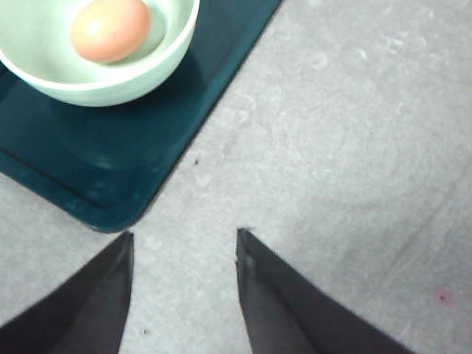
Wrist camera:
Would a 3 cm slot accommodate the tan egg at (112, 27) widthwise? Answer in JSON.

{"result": false}

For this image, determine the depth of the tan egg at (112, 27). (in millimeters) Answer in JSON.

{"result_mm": 282}

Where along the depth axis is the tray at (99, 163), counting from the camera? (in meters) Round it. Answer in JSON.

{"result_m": 0.28}

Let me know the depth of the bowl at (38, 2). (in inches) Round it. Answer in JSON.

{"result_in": 12}

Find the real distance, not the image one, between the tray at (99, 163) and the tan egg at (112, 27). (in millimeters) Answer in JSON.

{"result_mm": 91}

